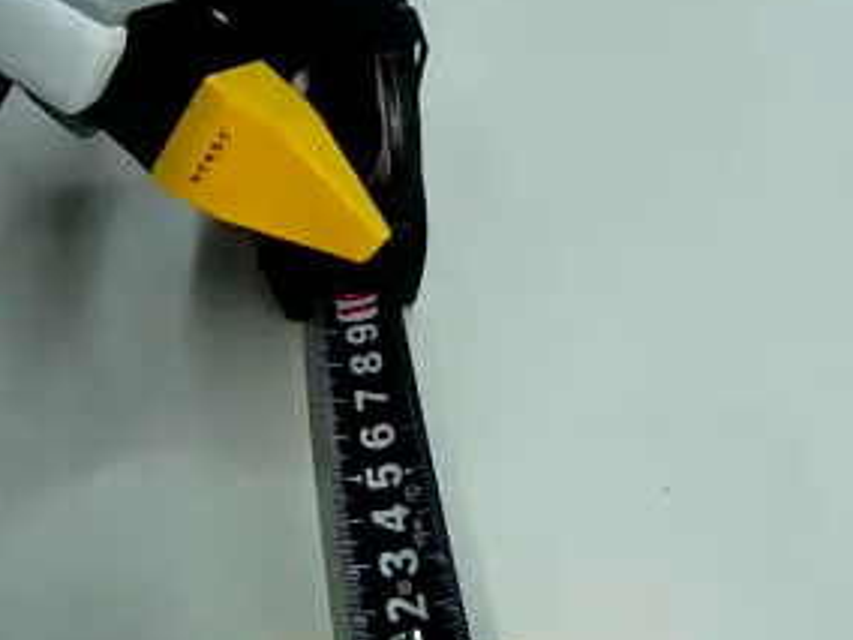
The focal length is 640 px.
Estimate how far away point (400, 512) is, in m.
0.13
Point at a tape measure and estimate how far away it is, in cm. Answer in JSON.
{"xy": [403, 620], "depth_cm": 11.7}
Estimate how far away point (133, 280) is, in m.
0.19
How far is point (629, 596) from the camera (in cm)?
13.2
